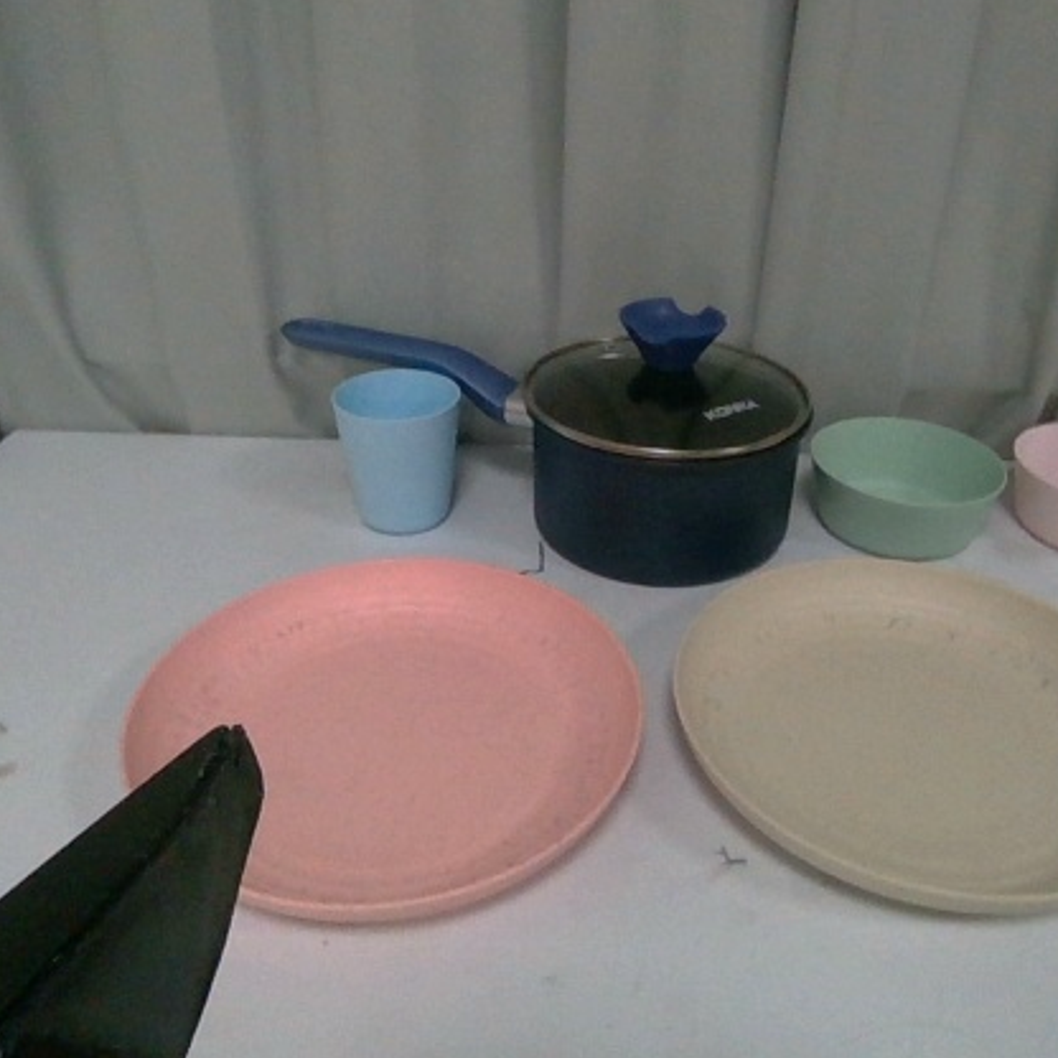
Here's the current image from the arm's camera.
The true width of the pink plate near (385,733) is 8.6 in.
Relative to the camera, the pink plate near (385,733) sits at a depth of 18.6 in.
